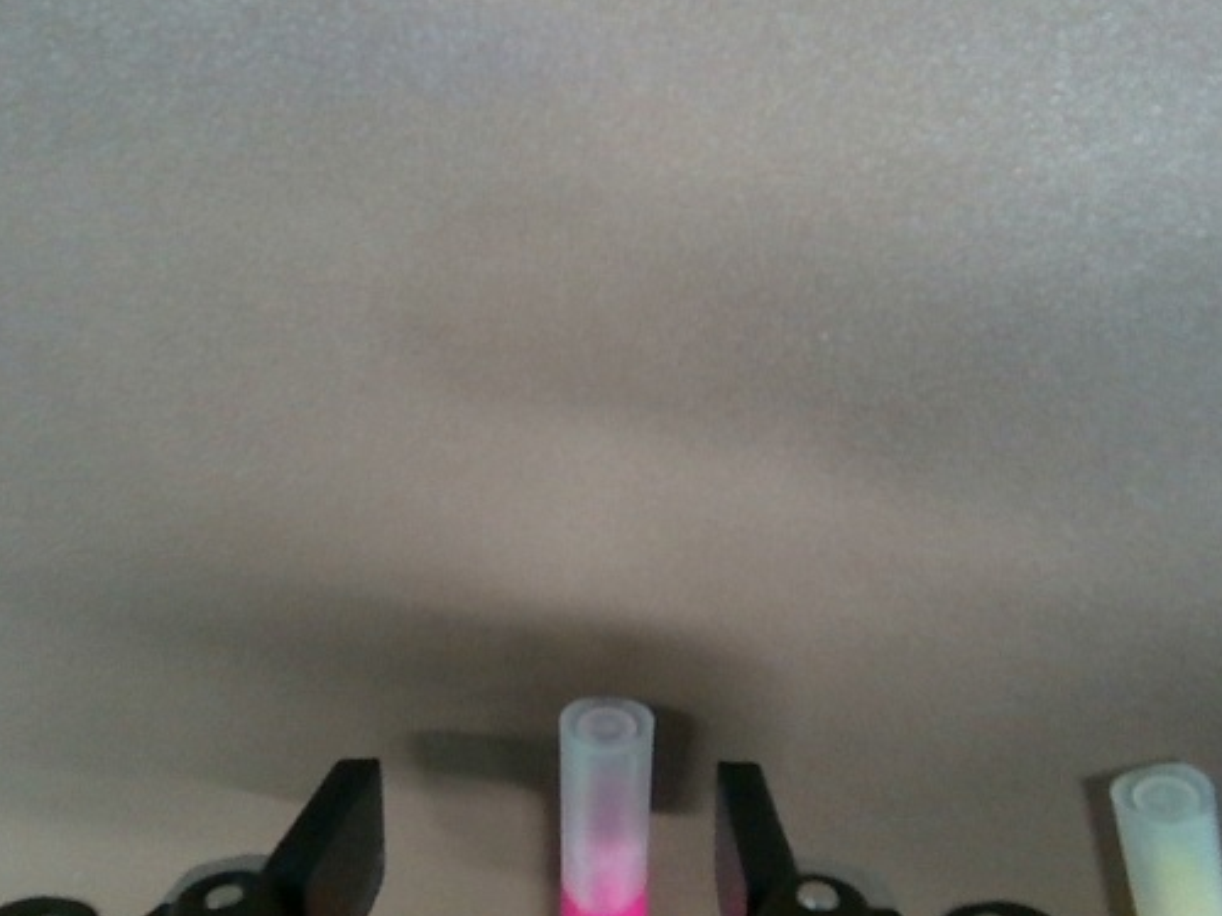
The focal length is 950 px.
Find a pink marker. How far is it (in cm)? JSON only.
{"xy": [608, 897], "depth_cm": 16.0}
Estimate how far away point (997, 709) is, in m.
0.157
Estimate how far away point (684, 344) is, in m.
0.136
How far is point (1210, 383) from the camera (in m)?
0.135
